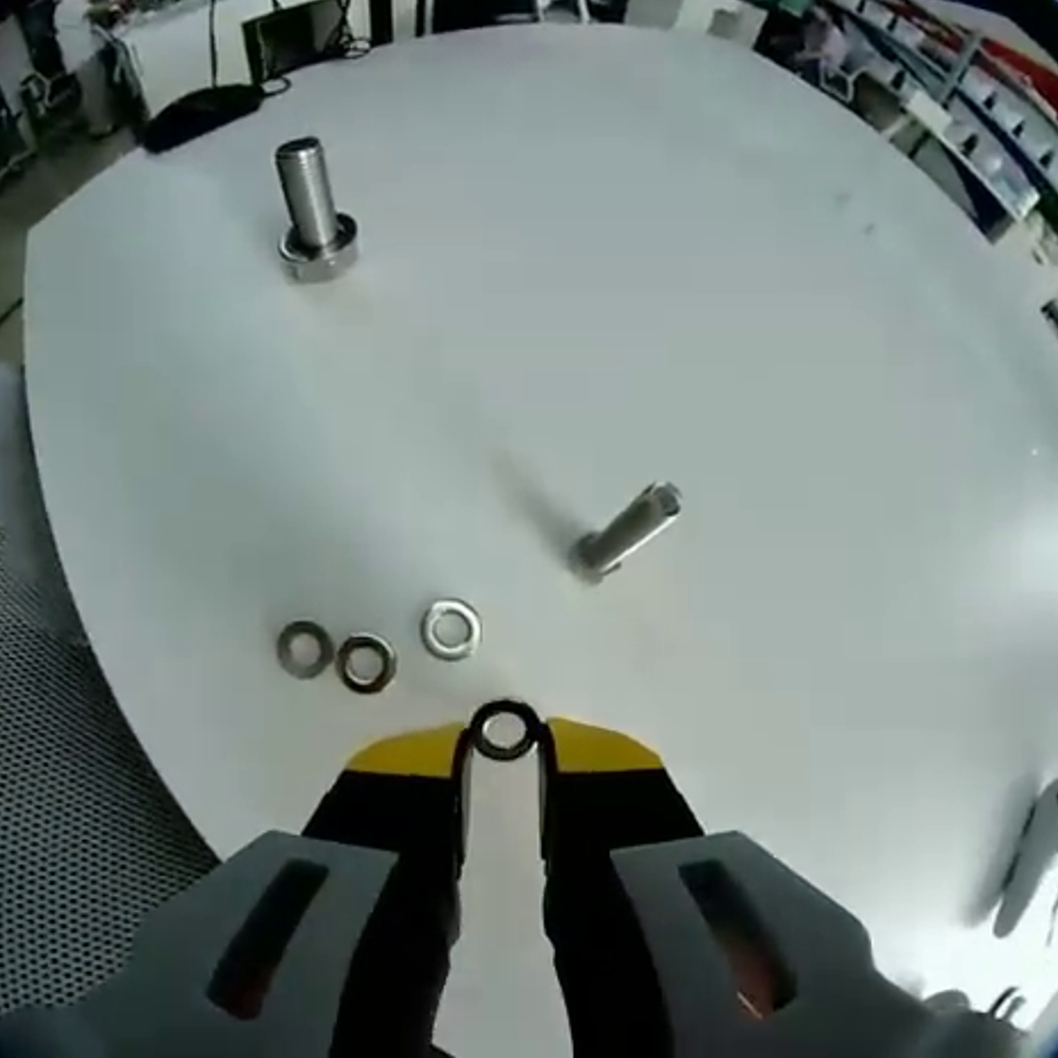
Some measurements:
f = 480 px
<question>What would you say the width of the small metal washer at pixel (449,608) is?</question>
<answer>Roughly 0.018 metres</answer>
